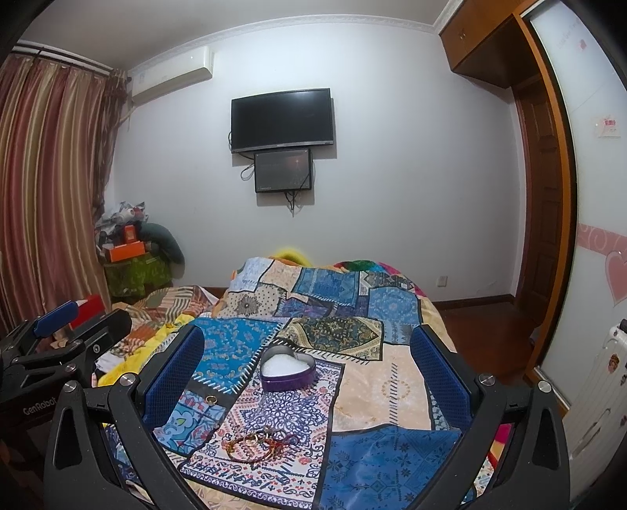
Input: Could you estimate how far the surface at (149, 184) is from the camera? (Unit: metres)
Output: 1.708 metres
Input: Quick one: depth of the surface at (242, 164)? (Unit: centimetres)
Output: 162.4 centimetres
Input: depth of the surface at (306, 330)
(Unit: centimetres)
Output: 52.7 centimetres
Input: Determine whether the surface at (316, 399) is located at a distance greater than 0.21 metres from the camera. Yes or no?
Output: yes
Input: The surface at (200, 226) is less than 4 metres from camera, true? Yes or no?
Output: yes
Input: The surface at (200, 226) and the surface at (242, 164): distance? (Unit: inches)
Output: 22.8 inches
